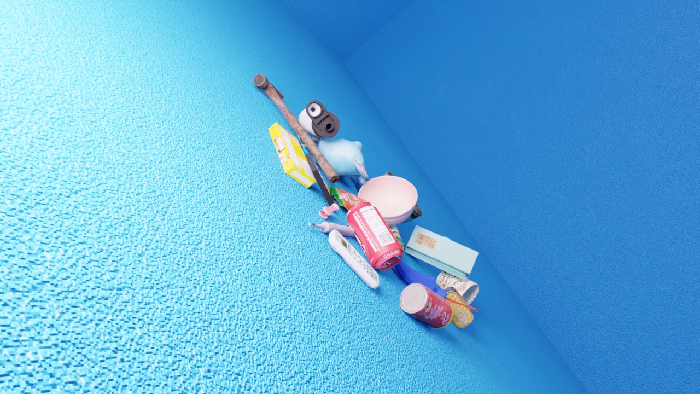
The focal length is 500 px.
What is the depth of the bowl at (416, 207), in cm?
143.3
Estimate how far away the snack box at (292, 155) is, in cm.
106.5
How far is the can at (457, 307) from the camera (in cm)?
132.1
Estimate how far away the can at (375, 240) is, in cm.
107.2
